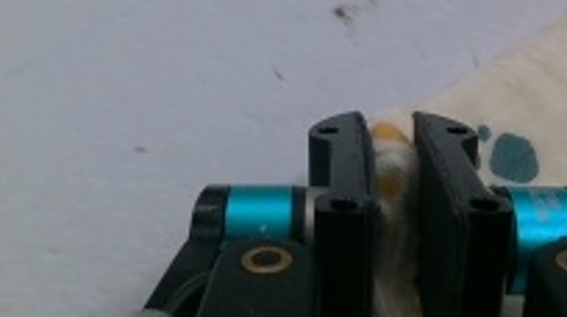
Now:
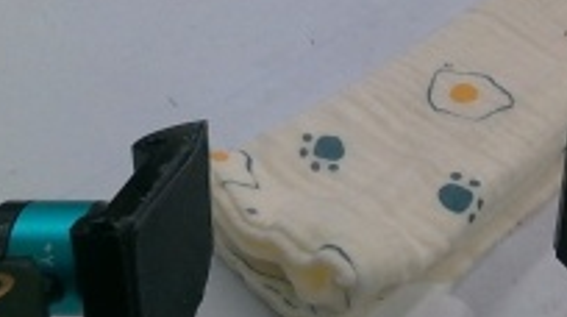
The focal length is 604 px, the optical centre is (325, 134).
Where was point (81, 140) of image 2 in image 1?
[45, 4]
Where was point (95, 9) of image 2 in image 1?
out of view
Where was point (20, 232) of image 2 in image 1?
on the gripper
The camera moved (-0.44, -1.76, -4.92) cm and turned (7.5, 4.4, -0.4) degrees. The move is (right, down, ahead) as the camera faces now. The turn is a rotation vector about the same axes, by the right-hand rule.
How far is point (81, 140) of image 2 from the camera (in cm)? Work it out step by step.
Match in image 1: (45, 4)
Lens distortion: small
Without the rotation = (45, 4) rotated by (-7.5, -4.4, 0.4) degrees = (-7, 79)
Parallax in x = -7 - 81 = -88 px
Pixels from centre = -7 - 325 = -332 px
Depth = (focal length · move right - pixels from centre · move ahead) / parallax = (604 · (-0.44) - (-332) · (-4.92)) / (-88) = (-265.76 - 1633.44) / (-88) = -1899.2 / (-88) = 21.6 cm
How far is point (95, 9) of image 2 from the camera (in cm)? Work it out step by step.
Match in image 1: out of view, so can't triangulate
Estimated depth ≈ 26.0 cm
